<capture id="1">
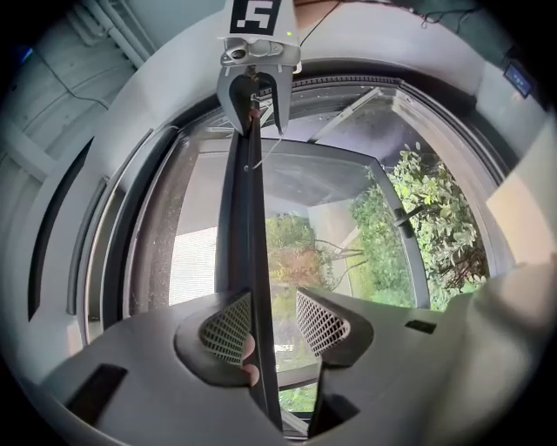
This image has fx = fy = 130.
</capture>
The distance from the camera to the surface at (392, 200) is 44 cm.
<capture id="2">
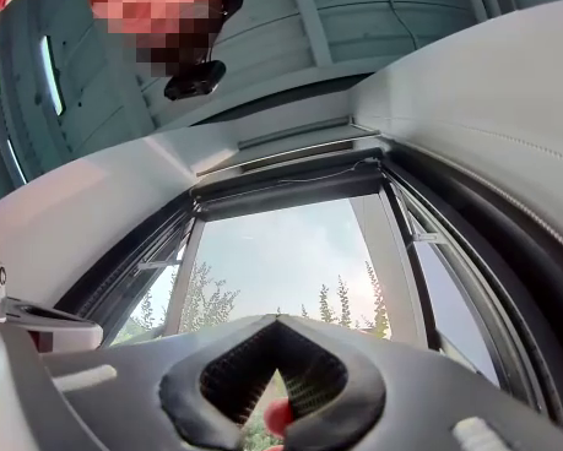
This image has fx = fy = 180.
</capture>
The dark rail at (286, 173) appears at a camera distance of 58 cm.
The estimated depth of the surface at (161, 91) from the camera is 137 cm.
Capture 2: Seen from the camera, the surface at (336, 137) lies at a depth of 63 cm.
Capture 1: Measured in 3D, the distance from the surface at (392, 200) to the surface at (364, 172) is 19 cm.
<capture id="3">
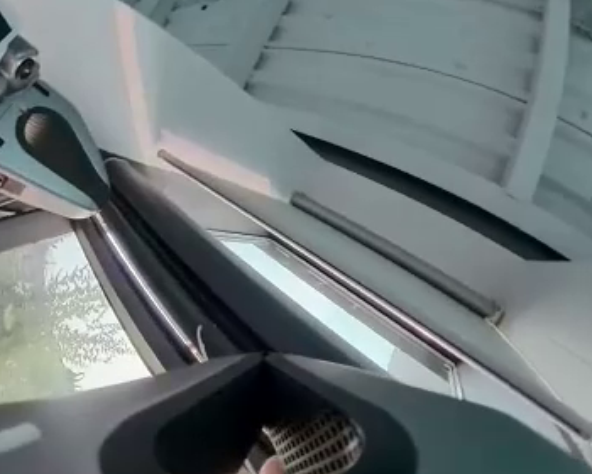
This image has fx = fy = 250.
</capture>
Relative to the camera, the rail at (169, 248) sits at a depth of 24 cm.
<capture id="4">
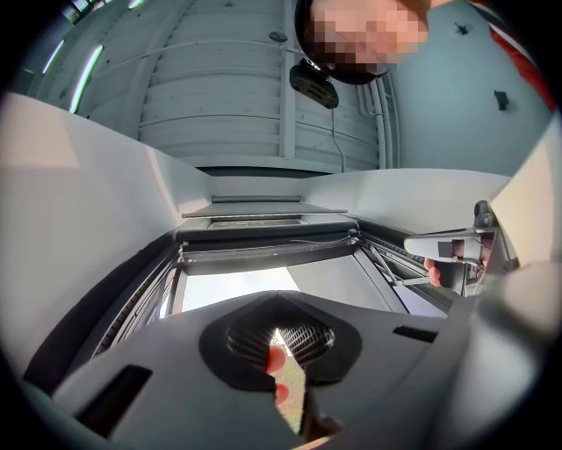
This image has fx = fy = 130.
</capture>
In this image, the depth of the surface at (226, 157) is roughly 105 cm.
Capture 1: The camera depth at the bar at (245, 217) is 12 cm.
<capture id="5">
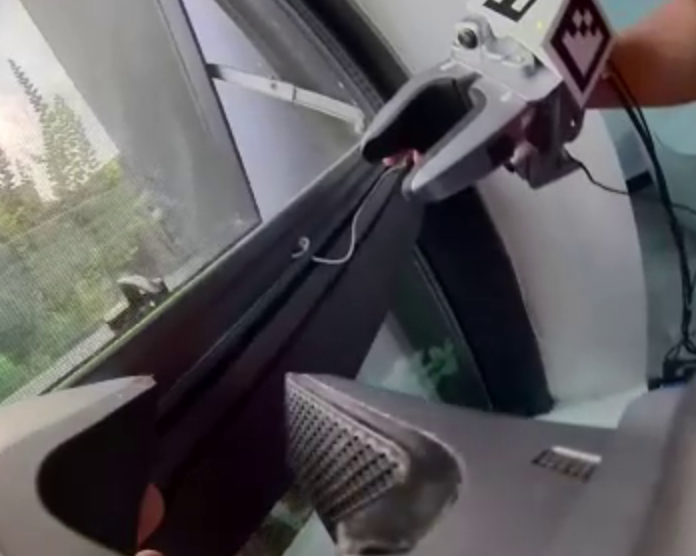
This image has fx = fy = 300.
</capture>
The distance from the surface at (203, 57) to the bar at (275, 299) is 55 cm.
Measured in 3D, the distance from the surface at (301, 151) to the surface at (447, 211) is 30 cm.
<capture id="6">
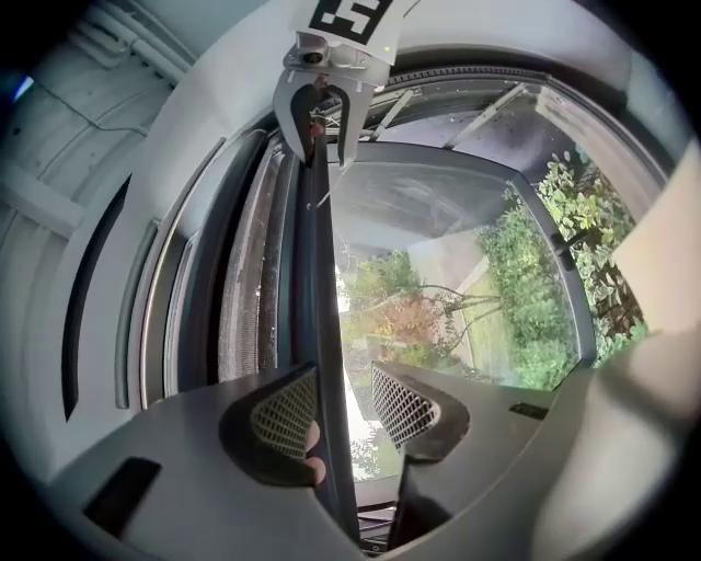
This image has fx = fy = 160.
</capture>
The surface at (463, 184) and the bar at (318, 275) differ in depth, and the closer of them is the bar at (318, 275).
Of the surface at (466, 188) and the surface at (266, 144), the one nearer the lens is the surface at (266, 144).
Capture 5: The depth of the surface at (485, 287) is 61 cm.
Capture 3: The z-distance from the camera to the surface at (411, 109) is 115 cm.
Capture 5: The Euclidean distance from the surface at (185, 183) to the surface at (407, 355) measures 67 cm.
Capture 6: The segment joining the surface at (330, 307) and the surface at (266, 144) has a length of 38 cm.
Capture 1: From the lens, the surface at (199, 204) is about 33 cm away.
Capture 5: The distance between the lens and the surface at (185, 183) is 56 cm.
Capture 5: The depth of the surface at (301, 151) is 58 cm.
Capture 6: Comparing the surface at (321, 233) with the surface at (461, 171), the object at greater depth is the surface at (461, 171).
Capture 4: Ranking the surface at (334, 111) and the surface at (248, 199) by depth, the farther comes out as the surface at (334, 111).
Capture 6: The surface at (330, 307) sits 12 cm from the camera.
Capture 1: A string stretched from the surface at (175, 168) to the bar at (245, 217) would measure 35 cm.
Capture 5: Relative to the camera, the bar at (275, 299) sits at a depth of 17 cm.
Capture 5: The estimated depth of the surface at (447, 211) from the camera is 54 cm.
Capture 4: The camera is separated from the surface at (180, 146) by 108 cm.
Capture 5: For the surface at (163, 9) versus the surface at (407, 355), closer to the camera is the surface at (163, 9).
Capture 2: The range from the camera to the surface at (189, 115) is 129 cm.
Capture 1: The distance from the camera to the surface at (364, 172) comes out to 54 cm.
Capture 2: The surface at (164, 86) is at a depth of 134 cm.
